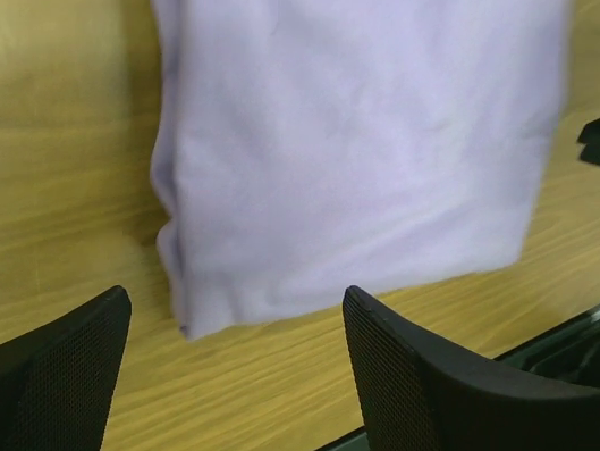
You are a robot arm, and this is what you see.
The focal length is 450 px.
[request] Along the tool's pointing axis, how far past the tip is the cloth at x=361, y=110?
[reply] approx. 3.5 inches
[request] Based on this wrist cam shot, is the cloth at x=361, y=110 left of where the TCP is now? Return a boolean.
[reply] false
